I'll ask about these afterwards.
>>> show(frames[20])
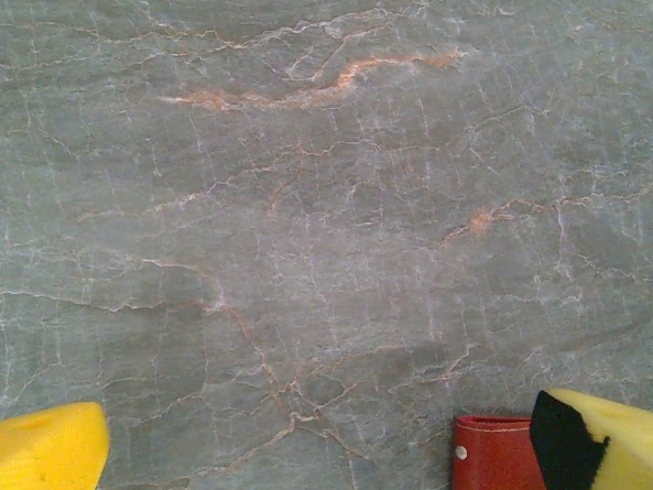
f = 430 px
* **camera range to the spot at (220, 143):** 21.4cm
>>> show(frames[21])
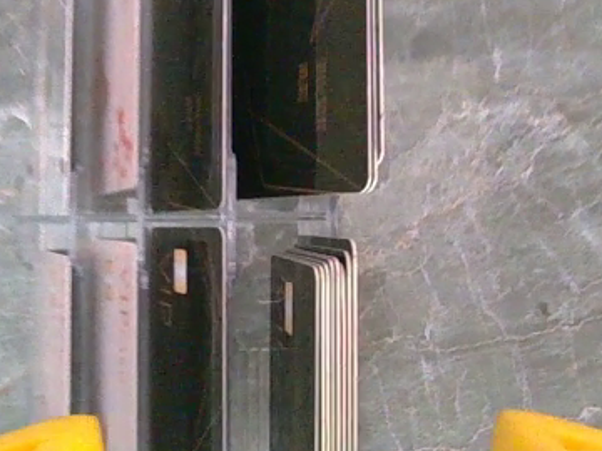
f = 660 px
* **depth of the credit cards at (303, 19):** 13.5cm
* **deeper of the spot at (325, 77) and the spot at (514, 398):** The spot at (514, 398)
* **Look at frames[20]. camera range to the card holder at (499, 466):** 22.2cm
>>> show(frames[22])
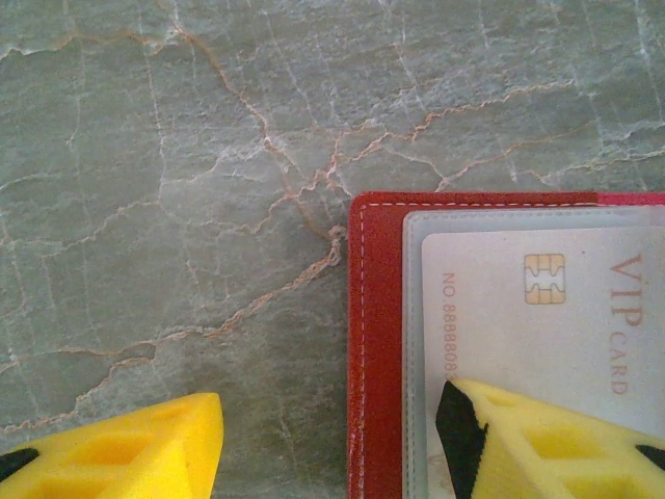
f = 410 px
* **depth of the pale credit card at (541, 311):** 9.2cm
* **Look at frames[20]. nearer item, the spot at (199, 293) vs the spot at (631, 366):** The spot at (199, 293)
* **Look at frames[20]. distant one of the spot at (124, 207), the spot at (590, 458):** The spot at (124, 207)
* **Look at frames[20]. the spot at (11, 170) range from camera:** 18.3cm
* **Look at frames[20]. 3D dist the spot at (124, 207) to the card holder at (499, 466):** 22.6cm
